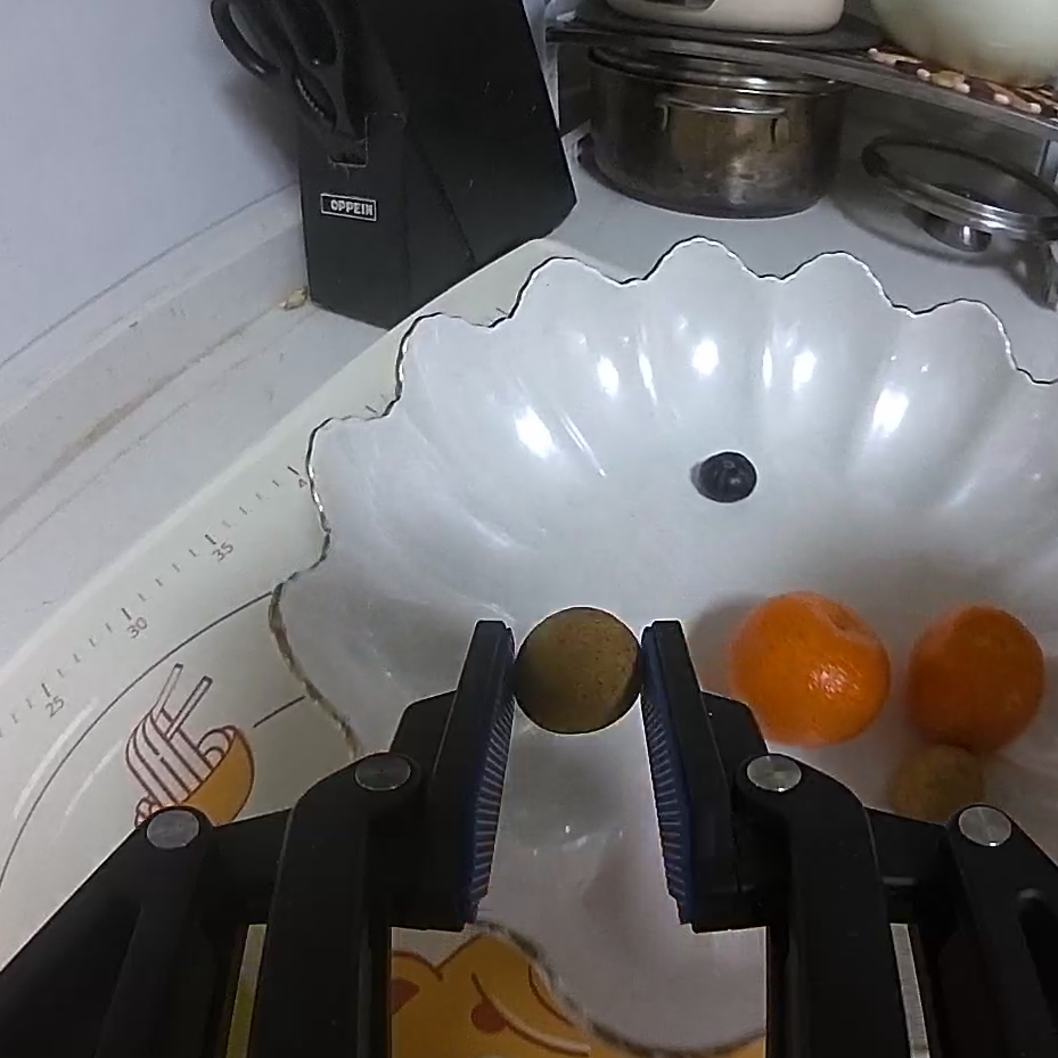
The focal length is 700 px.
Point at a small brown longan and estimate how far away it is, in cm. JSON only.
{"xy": [934, 779], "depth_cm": 16.2}
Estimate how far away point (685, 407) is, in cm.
28.4
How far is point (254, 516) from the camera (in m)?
0.277
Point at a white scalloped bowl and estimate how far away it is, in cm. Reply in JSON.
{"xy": [813, 398], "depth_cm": 28.3}
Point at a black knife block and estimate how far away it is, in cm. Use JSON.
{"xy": [425, 113], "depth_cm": 30.0}
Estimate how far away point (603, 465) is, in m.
0.272
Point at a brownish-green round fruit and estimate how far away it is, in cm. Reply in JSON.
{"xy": [579, 671], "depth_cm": 11.0}
